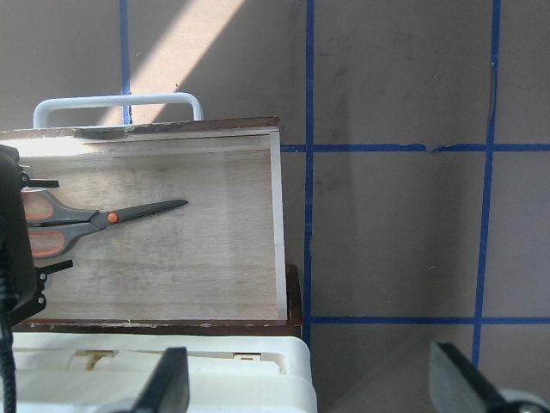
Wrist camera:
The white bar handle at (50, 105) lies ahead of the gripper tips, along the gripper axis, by 24.2 cm.
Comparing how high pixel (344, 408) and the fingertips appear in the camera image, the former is lower.
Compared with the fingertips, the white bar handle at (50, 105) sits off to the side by 23.6 cm to the left.
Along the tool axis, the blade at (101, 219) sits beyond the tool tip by 26.2 cm.
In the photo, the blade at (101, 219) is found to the left of the gripper.
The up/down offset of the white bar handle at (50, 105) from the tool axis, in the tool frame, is 13.3 cm up.
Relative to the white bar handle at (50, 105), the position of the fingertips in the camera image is lower.
